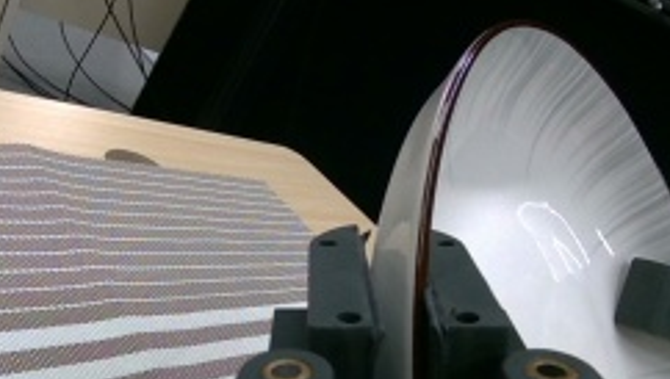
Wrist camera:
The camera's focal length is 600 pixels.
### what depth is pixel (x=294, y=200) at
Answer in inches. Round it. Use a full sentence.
From the viewpoint of this photo, pixel (x=294, y=200) is 22 inches away.

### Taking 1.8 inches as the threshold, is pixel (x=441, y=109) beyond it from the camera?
yes

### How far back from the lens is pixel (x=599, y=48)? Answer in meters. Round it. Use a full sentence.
Pixel (x=599, y=48) is at a depth of 1.15 meters.

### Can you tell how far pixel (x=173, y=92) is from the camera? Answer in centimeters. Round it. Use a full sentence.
The range from the camera to pixel (x=173, y=92) is 162 centimeters.

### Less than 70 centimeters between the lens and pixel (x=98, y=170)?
yes

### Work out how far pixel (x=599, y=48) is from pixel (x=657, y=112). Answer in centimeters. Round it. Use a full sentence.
A string stretched from pixel (x=599, y=48) to pixel (x=657, y=112) would measure 16 centimeters.

